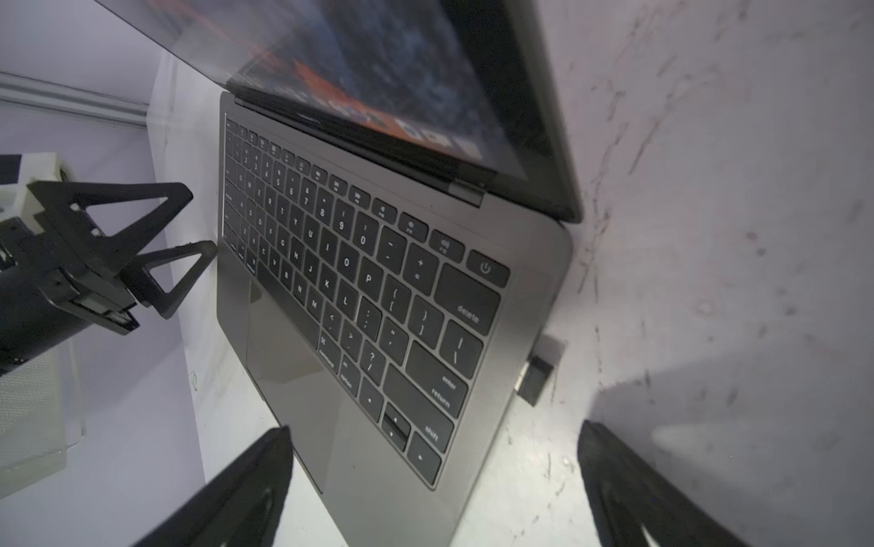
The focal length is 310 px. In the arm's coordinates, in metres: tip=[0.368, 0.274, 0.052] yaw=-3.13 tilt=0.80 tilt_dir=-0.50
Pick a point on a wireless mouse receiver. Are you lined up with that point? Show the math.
Wireless mouse receiver: pixel (536, 374)
Going straight down, the gripper lands at: (483, 404)
Gap right in the image ≈ 0.017 m
Gap up in the image ≈ 0.015 m
Image right, in the arm's axes = (cos(yaw), sin(yaw)) = (cos(-3.13), sin(-3.13)) = (-1.000, -0.012)
Image up, in the arm's axes = (-sin(yaw), cos(yaw)) = (0.012, -1.000)
Move = gap right * image right + gap up * image up = 0.017 * (-1.000, -0.012) + 0.015 * (0.012, -1.000) = (-0.017, -0.015) m
Goal = tip + move = (0.368, 0.274) + (-0.017, -0.015) = (0.351, 0.259) m
Distance to move = sqrt((-0.017)^2 + (-0.015)^2) = 0.023 m
Lined up (within 0.02 m)? 0.023 >= 0.02, so no
